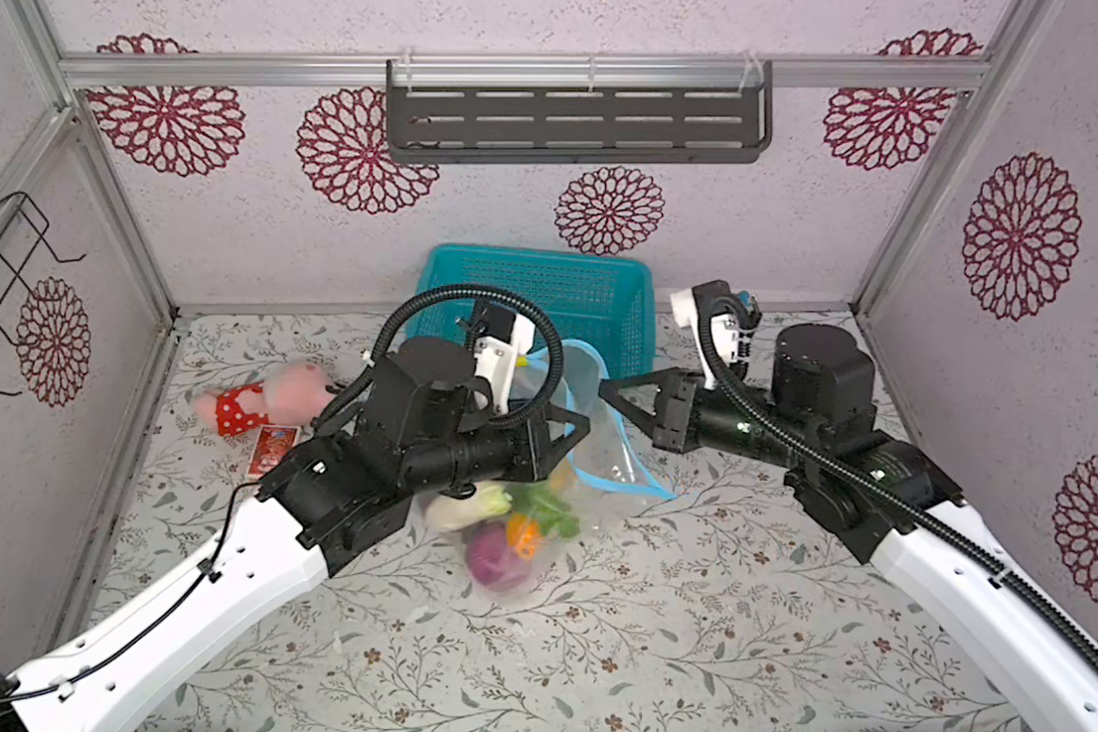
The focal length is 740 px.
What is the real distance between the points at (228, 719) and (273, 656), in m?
0.080
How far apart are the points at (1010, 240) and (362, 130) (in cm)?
86.9
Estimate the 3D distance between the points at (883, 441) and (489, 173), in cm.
70.5
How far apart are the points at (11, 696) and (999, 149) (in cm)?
119.3
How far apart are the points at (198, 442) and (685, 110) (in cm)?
81.3
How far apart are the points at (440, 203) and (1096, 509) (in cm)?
90.8
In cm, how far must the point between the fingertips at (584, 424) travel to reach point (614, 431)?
3.9
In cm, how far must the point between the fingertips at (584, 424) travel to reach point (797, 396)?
18.6
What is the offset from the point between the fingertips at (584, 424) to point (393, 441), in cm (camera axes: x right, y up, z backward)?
-15.3, -0.2, 16.2
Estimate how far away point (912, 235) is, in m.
1.136
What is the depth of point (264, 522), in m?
0.478
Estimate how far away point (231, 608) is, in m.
0.451
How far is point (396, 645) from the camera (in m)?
0.885
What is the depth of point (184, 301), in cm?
128.5
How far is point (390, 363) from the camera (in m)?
0.500
